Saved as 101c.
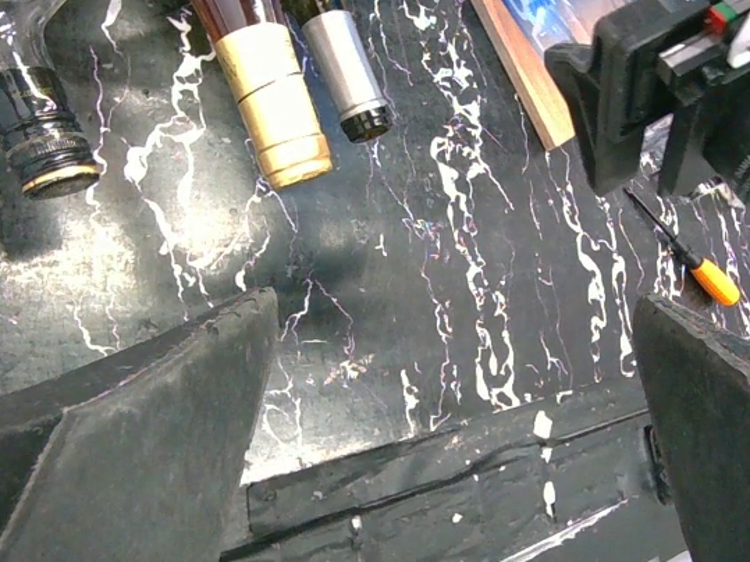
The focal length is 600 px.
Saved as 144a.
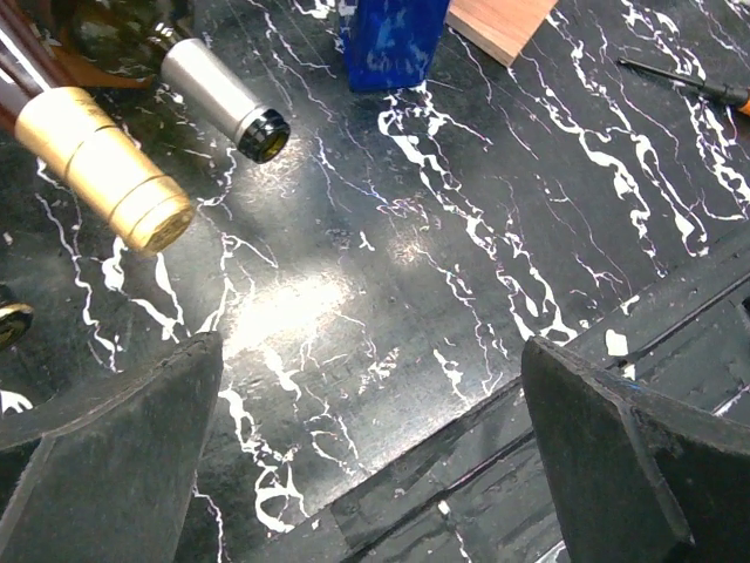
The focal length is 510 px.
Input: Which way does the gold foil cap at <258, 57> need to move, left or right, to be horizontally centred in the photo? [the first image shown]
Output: Right
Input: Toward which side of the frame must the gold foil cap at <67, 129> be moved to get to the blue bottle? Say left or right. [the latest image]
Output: Right
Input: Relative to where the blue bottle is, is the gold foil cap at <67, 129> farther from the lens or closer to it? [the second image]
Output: Closer
